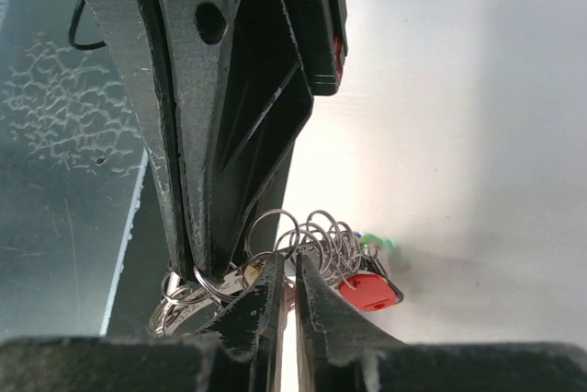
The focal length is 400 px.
Q1. From fingertips to the red key, what's the distance?
(A) 84 mm
(B) 123 mm
(C) 180 mm
(D) 263 mm
A1. A

